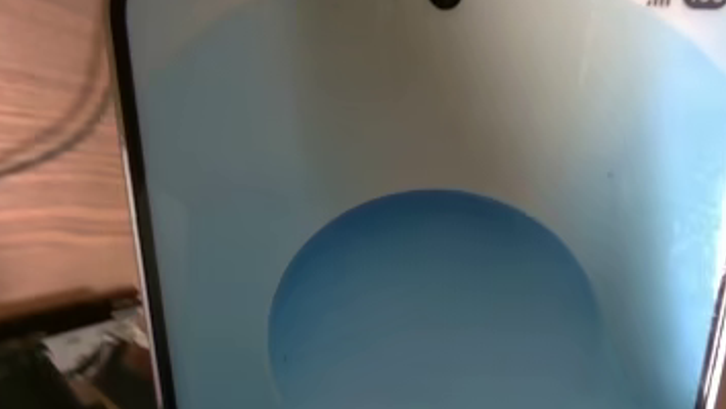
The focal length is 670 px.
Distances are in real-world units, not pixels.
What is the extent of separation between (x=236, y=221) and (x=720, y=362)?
6.2 centimetres

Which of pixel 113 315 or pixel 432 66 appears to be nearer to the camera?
pixel 432 66

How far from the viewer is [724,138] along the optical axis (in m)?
0.070

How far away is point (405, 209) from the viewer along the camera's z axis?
3.02 inches

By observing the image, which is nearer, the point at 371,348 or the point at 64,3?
the point at 371,348

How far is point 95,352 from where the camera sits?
58.5 cm

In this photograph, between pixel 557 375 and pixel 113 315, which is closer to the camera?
pixel 557 375

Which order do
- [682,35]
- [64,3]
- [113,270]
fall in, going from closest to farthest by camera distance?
[682,35]
[64,3]
[113,270]

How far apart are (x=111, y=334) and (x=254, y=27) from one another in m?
0.585

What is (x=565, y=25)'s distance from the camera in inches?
2.74

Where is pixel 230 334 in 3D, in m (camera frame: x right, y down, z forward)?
(-0.016, 0.016, 0.084)

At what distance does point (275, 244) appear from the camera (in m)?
0.080

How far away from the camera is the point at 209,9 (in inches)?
2.90

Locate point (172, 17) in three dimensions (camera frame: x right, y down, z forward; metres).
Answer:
(-0.020, -0.020, 0.074)

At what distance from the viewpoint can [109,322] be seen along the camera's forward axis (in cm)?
60.0

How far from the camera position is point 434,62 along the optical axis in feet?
0.237

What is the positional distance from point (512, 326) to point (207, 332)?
38mm

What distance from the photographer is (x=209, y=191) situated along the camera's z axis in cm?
7.9

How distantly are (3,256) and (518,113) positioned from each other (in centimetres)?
45.6

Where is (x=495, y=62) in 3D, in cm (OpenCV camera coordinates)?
(1.4, -1.5, 7.1)

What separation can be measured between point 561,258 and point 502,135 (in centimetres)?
1.6

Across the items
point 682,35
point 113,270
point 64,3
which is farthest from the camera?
point 113,270
